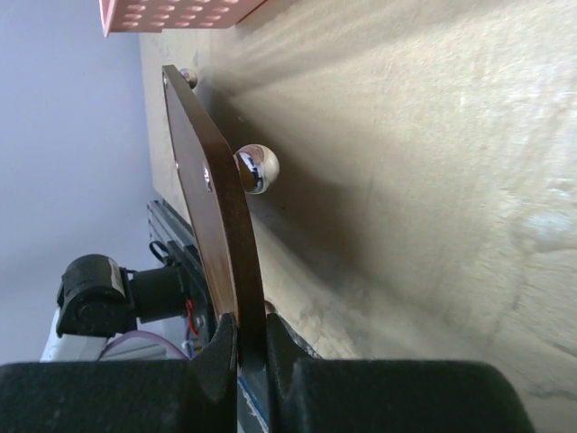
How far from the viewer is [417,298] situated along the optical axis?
0.486 feet

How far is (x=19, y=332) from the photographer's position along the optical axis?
66.9 centimetres

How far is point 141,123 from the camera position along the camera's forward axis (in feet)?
2.231

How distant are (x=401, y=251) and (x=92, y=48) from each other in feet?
2.156

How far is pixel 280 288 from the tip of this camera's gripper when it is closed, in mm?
113

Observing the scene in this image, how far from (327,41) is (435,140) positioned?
0.251 ft

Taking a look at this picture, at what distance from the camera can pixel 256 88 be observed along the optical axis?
251 millimetres

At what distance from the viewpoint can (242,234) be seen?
121 mm

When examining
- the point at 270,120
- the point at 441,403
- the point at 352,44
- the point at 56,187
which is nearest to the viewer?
the point at 441,403

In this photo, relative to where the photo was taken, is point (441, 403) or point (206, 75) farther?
point (206, 75)

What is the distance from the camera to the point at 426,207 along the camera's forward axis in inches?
5.48

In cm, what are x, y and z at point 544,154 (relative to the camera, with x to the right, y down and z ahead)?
(6.4, -1.6, 10.3)

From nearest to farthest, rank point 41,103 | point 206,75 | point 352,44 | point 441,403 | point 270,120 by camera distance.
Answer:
point 441,403
point 352,44
point 270,120
point 206,75
point 41,103

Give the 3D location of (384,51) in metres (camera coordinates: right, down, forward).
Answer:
(0.035, -0.061, 0.147)

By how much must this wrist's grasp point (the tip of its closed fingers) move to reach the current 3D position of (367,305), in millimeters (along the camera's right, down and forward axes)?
(48, 2, 32)

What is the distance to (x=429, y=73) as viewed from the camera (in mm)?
131

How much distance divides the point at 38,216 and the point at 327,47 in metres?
0.647

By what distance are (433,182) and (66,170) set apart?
669 mm

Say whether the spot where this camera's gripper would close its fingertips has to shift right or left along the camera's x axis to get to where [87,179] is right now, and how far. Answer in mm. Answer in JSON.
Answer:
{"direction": "left", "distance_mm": 341}

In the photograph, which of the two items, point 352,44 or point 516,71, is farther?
point 352,44

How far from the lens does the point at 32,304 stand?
2.190 ft

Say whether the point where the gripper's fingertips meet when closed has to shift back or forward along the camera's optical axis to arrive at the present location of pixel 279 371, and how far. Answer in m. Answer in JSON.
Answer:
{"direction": "back", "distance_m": 0.061}

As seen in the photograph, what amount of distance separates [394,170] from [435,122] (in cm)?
2.5

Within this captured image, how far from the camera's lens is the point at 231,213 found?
121mm

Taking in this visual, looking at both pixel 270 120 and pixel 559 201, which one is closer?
pixel 559 201

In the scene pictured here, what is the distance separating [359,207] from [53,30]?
64.4cm

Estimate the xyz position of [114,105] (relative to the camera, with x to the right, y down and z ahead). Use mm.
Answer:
(-299, -192, 654)
